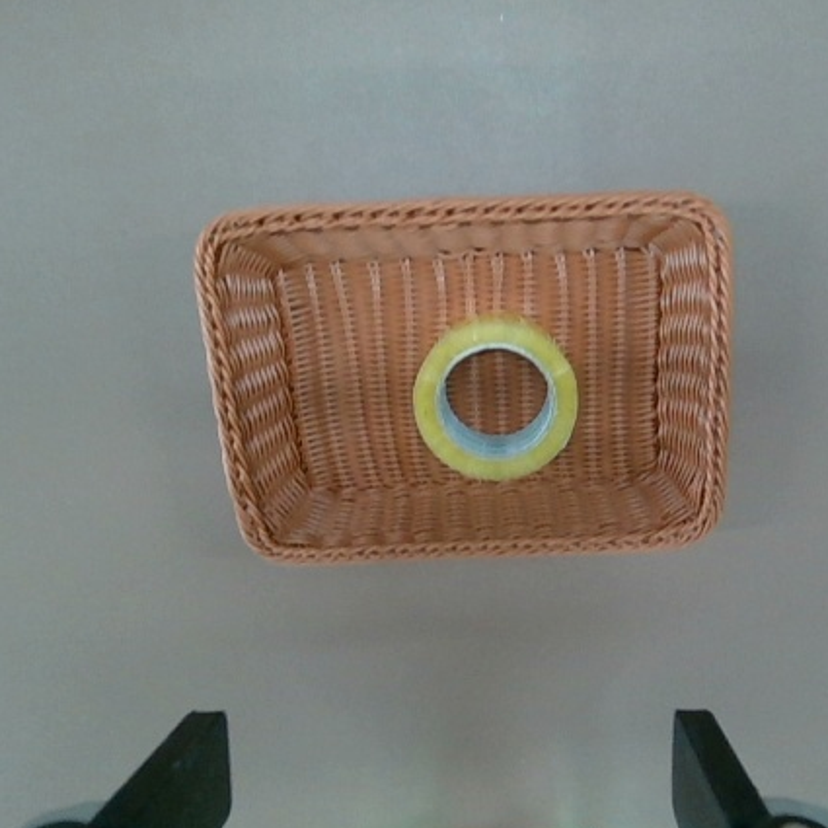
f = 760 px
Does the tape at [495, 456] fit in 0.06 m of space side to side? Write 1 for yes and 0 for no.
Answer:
0
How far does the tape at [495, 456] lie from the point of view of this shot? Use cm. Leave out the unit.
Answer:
52.8
